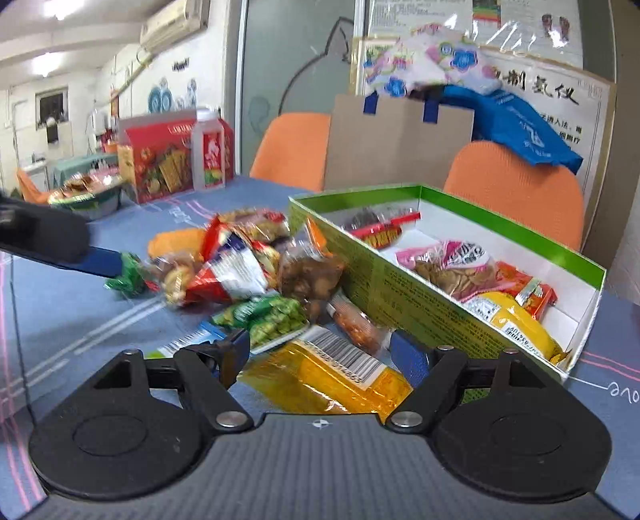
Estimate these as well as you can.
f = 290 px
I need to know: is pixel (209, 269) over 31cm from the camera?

No

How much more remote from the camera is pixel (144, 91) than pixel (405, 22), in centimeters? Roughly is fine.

114cm

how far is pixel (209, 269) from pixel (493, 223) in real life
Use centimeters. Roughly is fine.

30cm

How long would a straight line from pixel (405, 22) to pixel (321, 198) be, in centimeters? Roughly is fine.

92cm

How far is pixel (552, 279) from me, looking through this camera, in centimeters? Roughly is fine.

25cm

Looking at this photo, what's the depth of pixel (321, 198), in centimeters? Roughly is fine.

31cm

